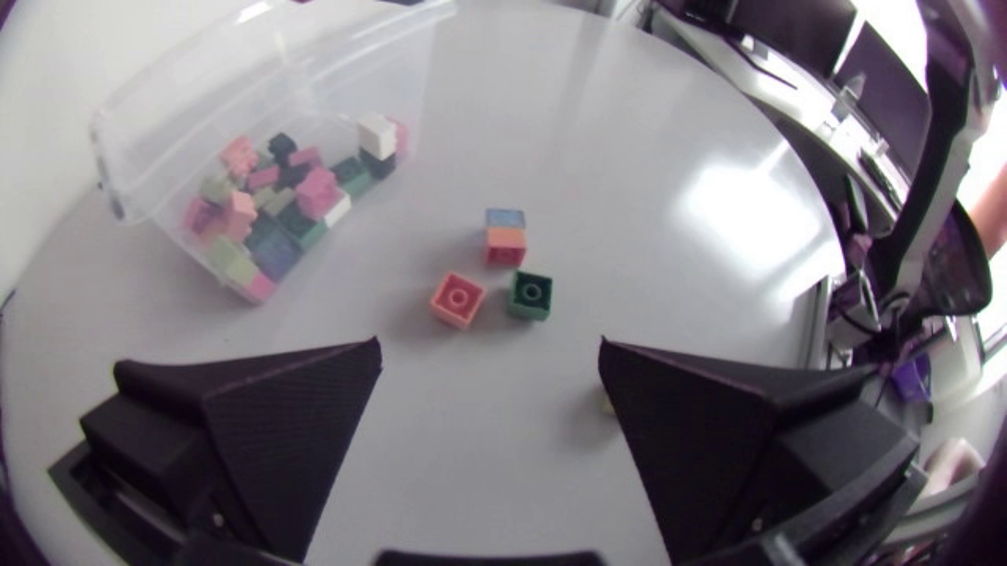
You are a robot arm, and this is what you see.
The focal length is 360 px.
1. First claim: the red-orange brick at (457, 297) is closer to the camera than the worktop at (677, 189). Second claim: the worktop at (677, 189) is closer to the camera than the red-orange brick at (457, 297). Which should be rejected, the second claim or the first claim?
the second claim
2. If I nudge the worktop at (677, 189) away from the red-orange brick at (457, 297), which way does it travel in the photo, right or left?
right
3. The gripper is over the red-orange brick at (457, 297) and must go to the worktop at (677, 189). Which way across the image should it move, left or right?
right
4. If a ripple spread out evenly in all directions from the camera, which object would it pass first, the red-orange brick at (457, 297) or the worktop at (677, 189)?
the red-orange brick
